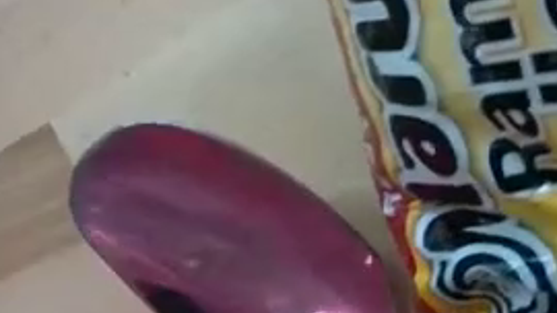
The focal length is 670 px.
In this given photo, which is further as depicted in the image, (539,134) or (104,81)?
(104,81)

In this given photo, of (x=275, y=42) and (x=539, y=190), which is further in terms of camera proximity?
(x=275, y=42)

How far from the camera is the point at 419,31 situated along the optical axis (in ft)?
0.272

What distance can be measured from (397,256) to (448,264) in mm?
19

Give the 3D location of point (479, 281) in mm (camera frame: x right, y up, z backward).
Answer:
(28, -17, -88)

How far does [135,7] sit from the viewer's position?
4.82 inches

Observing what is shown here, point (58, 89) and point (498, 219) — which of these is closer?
point (498, 219)

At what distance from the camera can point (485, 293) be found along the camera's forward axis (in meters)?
0.089

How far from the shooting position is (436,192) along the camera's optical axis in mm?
90

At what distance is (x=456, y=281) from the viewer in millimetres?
90

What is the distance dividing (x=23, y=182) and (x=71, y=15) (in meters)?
0.034

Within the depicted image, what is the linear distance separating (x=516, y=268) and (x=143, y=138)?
0.057 m

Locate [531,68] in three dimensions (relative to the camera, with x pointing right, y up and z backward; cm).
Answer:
(3.0, 1.1, -7.8)

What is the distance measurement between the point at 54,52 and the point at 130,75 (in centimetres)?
1.5

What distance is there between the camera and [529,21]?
7.6 centimetres

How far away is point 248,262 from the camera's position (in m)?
0.104

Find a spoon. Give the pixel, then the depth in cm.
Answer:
(236, 264), 10.4 cm

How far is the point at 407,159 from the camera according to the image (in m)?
0.090
